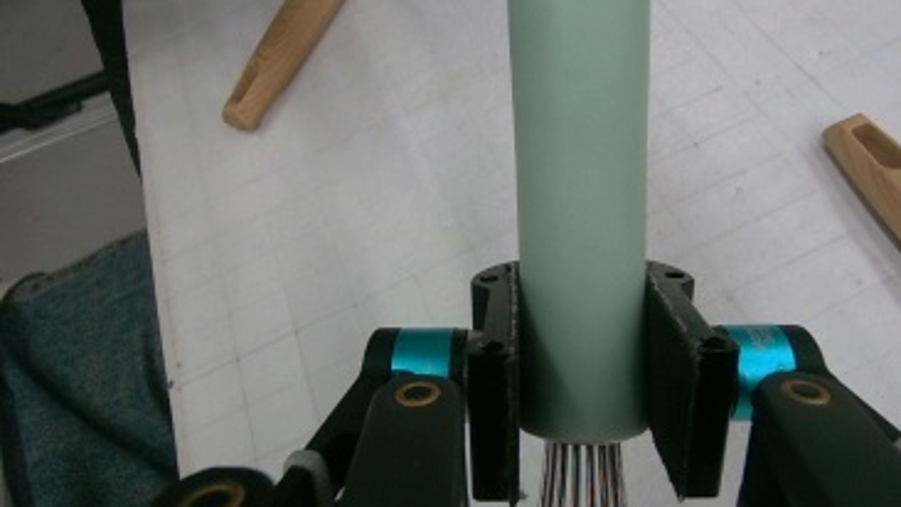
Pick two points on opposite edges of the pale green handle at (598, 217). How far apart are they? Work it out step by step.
Physical size ≈ 2.1 cm
Opposite edges: (520, 217), (643, 217)
Size in pixels = 643 − 520 = 123 px
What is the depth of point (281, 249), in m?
0.210
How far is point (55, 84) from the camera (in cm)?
127.9
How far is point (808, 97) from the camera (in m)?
0.207
